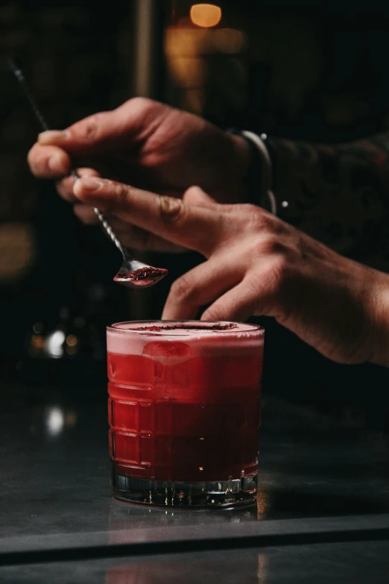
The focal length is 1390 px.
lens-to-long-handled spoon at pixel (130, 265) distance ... 29.4 in
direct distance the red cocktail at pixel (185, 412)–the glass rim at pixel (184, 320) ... 2.2 in
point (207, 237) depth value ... 29.9 in
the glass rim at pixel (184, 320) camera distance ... 27.0 in
